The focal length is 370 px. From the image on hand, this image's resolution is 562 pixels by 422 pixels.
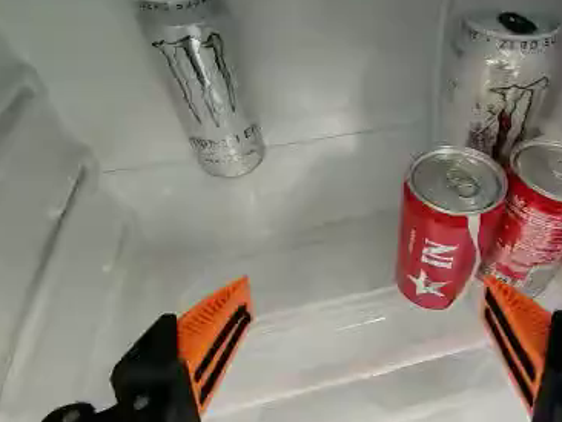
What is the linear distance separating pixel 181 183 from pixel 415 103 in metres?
0.267

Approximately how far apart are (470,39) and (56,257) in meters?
0.349

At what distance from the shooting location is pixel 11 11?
0.318m

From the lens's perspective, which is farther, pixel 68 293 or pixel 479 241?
pixel 68 293

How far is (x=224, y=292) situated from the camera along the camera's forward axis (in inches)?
6.92

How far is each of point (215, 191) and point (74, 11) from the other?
0.195m

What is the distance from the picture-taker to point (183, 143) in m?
0.398

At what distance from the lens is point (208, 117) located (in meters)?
0.317

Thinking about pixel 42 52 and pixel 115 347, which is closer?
pixel 42 52

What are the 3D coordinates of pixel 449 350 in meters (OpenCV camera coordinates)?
(0.109, 0.092, 0.222)

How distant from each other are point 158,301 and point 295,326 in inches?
6.33

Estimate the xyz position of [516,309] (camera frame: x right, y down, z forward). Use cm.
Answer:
(9.6, 4.1, 13.3)

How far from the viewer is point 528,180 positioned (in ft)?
0.585

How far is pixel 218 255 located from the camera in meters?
0.499

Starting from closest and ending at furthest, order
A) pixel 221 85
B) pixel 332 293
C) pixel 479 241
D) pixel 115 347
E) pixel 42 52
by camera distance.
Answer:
pixel 479 241 → pixel 221 85 → pixel 42 52 → pixel 115 347 → pixel 332 293

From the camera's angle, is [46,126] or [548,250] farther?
[46,126]

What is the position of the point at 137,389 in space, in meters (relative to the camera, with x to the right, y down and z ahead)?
(-0.042, 0.053, 0.121)

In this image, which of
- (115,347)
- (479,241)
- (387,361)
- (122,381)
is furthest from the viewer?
(115,347)

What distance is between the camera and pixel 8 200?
309 millimetres

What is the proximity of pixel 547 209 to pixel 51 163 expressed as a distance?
1.252ft

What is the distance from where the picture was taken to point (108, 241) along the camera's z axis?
16.44 inches

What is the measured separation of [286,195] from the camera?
44.8cm

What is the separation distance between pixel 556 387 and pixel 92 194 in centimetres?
41.2
